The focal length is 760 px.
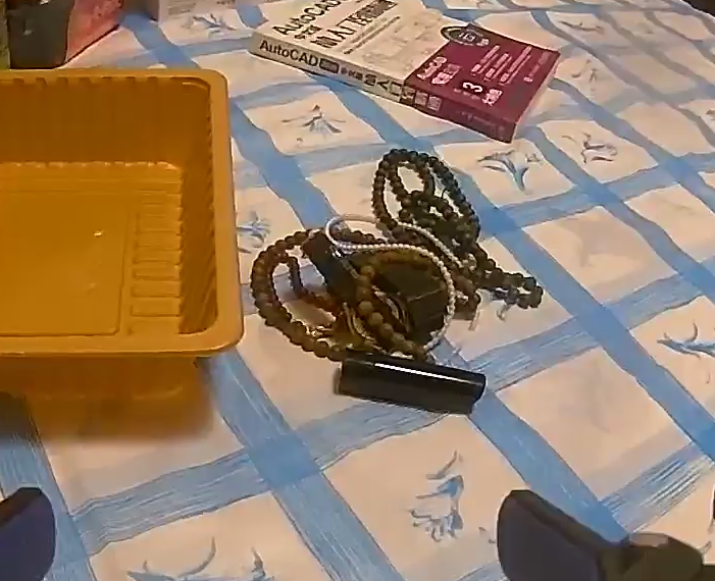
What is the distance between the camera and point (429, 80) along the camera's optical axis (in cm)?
65.5

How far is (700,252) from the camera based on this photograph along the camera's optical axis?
55.6 cm

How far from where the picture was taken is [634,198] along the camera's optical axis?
1.969 feet

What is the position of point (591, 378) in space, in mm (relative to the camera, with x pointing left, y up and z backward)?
(-139, -51, -434)

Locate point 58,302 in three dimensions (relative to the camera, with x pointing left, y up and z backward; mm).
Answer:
(173, -6, -418)

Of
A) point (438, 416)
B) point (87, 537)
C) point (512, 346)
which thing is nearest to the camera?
point (87, 537)

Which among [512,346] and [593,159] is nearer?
[512,346]

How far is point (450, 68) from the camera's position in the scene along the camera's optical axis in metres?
0.68

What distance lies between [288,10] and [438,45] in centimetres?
15.6

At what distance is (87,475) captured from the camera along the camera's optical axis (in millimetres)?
337

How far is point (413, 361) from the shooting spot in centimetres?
40.2

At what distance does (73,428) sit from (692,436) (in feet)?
1.13

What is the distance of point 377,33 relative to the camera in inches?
28.30

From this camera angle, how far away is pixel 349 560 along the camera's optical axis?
0.33m

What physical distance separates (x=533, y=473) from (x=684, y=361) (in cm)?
15.4

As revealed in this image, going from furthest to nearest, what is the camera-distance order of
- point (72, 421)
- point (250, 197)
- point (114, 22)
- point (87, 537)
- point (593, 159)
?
point (114, 22), point (593, 159), point (250, 197), point (72, 421), point (87, 537)

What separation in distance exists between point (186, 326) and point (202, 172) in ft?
0.34

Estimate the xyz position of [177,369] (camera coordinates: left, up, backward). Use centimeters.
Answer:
(8.9, -3.9, -37.0)

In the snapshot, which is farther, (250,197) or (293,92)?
(293,92)

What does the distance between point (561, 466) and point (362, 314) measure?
0.13m

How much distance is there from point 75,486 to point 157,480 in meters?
0.04

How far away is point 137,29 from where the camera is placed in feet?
2.33

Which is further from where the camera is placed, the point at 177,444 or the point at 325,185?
the point at 325,185
